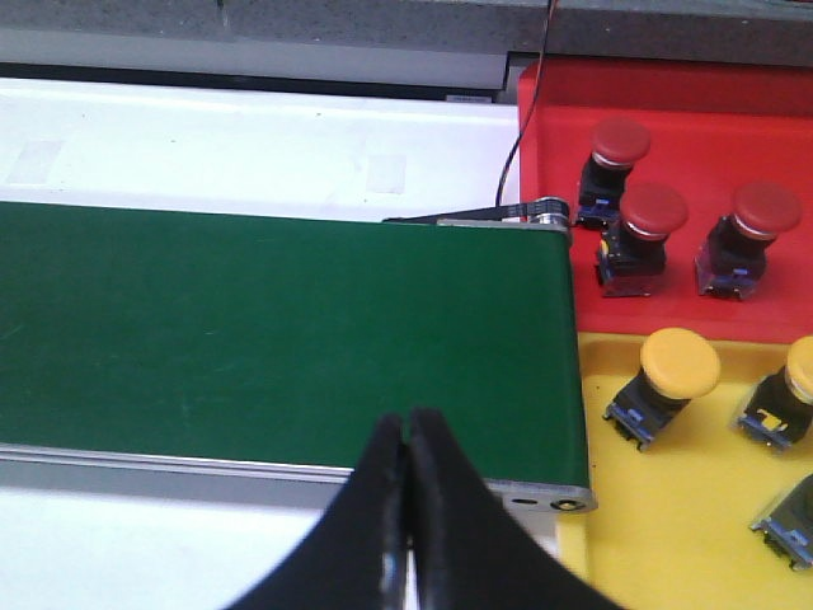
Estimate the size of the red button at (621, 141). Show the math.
Physical size ≈ 3.5 cm
Endpoints: (592, 141), (649, 141)
Size in the image = 649 - 592 = 57 px
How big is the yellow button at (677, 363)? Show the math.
Physical size ≈ 3.7 cm
Endpoints: (642, 363), (719, 363)
Size in the image = 719 - 642 = 77 px
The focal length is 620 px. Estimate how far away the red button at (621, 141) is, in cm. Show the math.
Depth = focal length * physical size / size in the image = 620 * 3.5 / 57 = 38.1 cm
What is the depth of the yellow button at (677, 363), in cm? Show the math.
Depth = focal length * physical size / size in the image = 620 * 3.7 / 77 = 29.8 cm
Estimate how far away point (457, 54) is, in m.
0.495
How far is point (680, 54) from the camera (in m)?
0.468
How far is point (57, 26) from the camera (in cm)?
49.8
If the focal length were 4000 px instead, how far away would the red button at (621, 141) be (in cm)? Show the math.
Depth = focal length * physical size / size in the image = 4000 * 3.5 / 57 = 245.6 cm
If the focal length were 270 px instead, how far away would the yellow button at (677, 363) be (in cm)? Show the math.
Depth = focal length * physical size / size in the image = 270 * 3.7 / 77 = 13.0 cm
